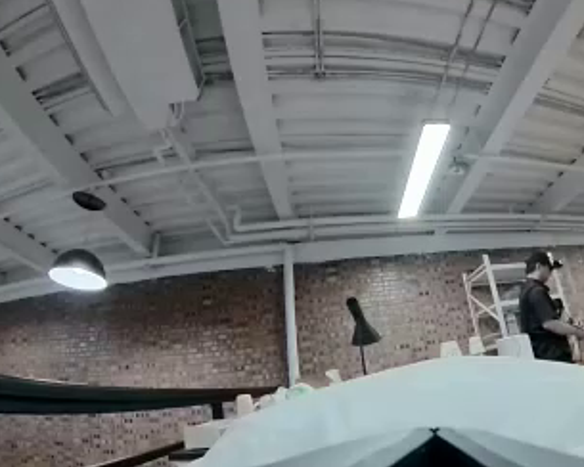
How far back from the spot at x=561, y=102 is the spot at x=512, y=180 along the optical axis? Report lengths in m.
1.03
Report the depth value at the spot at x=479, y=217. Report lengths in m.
2.96
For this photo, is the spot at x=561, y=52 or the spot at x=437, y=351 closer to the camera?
spot at x=561, y=52
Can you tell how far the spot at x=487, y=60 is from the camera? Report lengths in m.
1.76
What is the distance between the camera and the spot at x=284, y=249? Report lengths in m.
3.56
